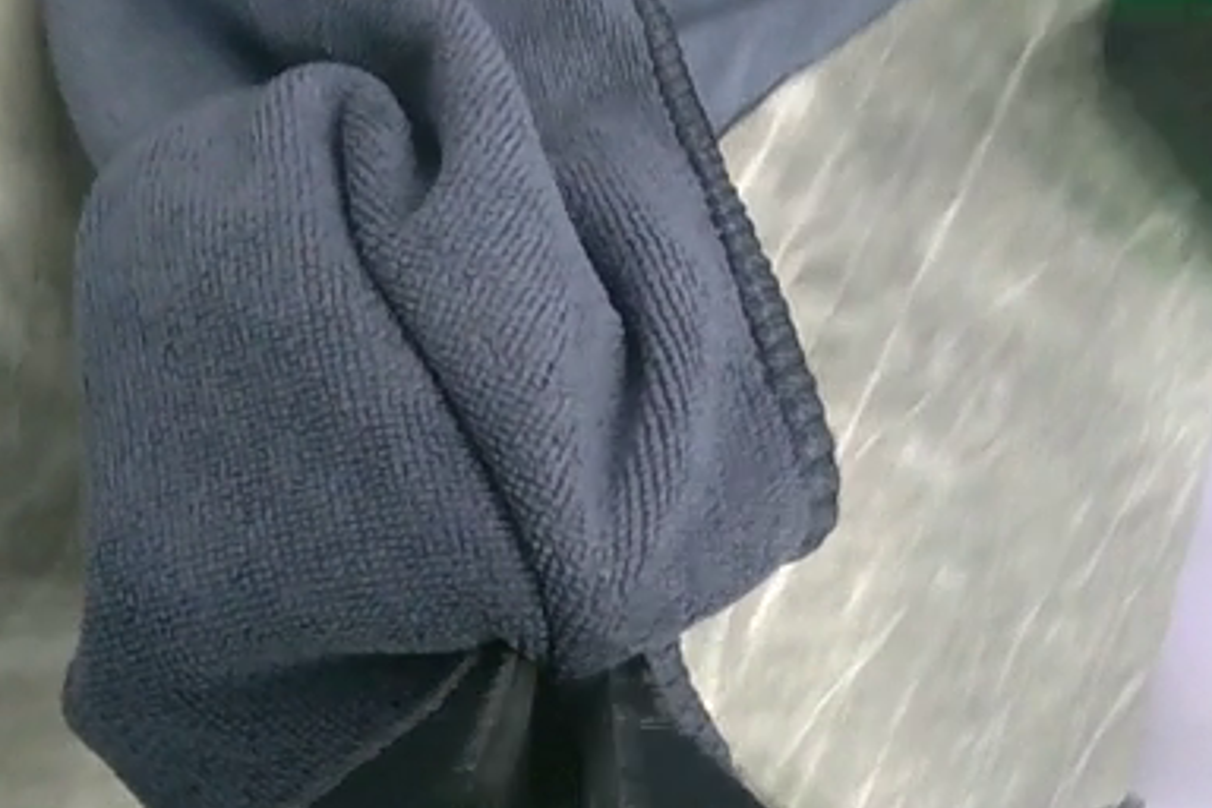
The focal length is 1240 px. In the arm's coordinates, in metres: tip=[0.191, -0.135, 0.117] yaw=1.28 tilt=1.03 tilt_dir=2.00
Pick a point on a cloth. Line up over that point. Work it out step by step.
Cloth: at (415, 7)
Where the gripper would land: (104, 484)
Offset right in the picture ~ 0.019 m
Offset up in the picture ~ 0.077 m
Picture right, in the arm's axes = (cos(yaw), sin(yaw)) = (cos(1.28), sin(1.28)) = (0.287, 0.958)
Picture up, in the arm's axes = (-sin(yaw), cos(yaw)) = (-0.958, 0.287)
Move = offset right * picture right + offset up * picture up = 0.019 * (0.287, 0.958) + 0.077 * (-0.958, 0.287) = (-0.068, 0.040) m
New position = tip + move = (0.191, -0.135) + (-0.068, 0.040) = (0.123, -0.095) m
Distance to move = sqrt((-0.068)**2 + 0.040**2) = 0.079 m
Lined up already (within 0.02 m)? 0.079 >= 0.02, so no
